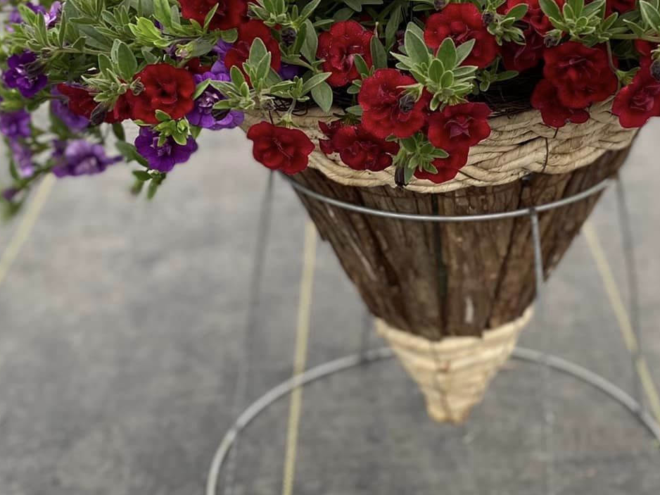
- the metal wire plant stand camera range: 1.7 m
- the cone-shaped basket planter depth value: 1.4 m
